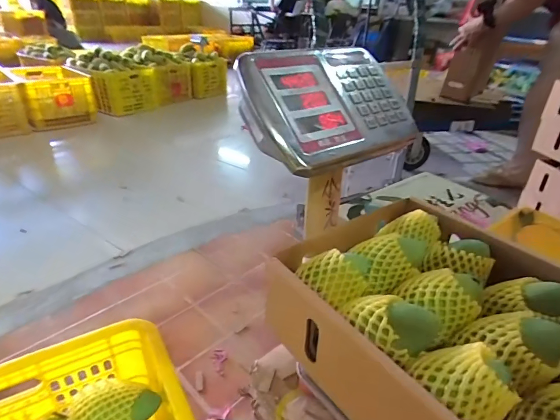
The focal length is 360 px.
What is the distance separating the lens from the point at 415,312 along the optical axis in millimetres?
352

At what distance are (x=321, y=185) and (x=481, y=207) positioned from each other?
0.631 metres

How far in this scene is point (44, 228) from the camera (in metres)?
1.306

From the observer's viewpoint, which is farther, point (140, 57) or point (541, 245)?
point (140, 57)

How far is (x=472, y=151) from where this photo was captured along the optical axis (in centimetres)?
212.9

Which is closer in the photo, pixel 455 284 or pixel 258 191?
pixel 455 284

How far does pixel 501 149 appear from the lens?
212.1 centimetres

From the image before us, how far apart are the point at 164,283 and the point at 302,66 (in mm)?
799

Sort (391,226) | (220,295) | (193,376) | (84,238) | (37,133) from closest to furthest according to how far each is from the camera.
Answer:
(391,226)
(193,376)
(220,295)
(84,238)
(37,133)

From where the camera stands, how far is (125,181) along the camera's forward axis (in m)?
1.611

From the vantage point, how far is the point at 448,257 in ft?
1.450

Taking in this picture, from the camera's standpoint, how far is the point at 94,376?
52.8 centimetres

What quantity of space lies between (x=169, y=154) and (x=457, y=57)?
1288 millimetres

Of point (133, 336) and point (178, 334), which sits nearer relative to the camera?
point (133, 336)

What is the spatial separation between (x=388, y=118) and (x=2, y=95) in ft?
7.314

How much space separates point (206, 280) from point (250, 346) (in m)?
0.278

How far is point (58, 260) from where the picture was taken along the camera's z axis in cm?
125.9

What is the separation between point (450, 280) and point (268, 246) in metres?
0.868

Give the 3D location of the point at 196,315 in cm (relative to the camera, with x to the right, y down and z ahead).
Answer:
(-22.4, 28.4, 96.8)

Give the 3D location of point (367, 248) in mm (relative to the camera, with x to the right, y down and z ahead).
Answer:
(109, 48, 444)

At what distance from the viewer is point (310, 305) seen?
35.0 centimetres

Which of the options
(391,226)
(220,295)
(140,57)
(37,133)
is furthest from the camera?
(140,57)

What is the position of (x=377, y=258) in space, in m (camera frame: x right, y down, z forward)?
(0.117, 0.058, 0.431)
